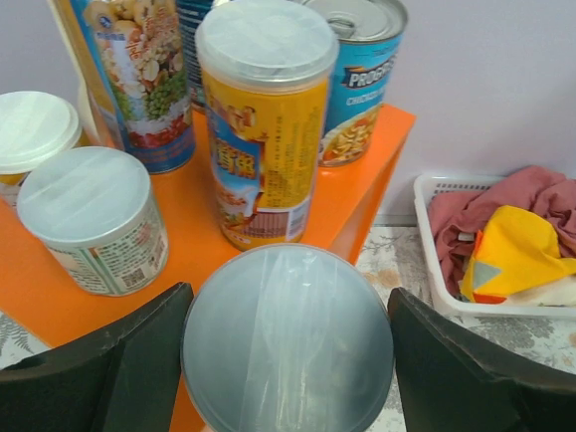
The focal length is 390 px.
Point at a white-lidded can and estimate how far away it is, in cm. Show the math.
Location: (88, 203)
Edges: (51, 159), (156, 275)
Size in pixels = √((156 − 51)² + (275 − 159)²) = 156 px
Actual size ≈ 8.9 cm
Depth = focal length × actual size ÷ size in pixels = 390 × 8.9 ÷ 156 = 22.2 cm
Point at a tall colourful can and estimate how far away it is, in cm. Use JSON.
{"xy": [267, 52], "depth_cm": 16.7}
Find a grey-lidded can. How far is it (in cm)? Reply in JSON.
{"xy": [368, 27], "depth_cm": 25.5}
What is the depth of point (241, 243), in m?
0.270
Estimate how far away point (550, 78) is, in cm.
53.5
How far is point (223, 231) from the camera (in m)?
0.279
